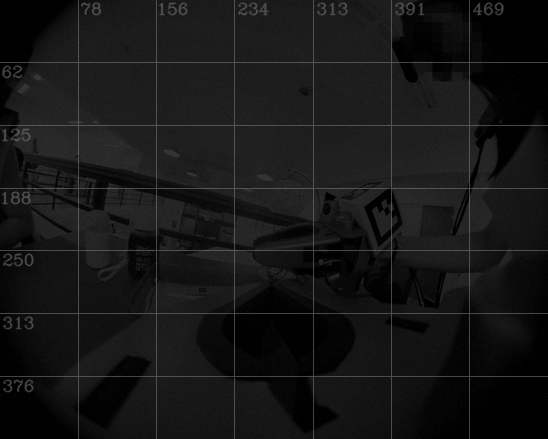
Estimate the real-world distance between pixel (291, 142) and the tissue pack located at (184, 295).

The vector from pixel (291, 142) to the tissue pack located at (184, 295) has a length of 402 cm.

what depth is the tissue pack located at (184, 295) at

In camera coordinates, the tissue pack located at (184, 295) has a depth of 15 cm.

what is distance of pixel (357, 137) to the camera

In camera coordinates, pixel (357, 137) has a depth of 230 cm.

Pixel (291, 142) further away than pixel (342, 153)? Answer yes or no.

Yes

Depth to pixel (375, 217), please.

The camera sees pixel (375, 217) at a depth of 11 cm.

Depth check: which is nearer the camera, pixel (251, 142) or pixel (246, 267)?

Of pixel (251, 142) and pixel (246, 267), nearest the camera position is pixel (246, 267).

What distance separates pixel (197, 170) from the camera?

The camera is separated from pixel (197, 170) by 519 cm.

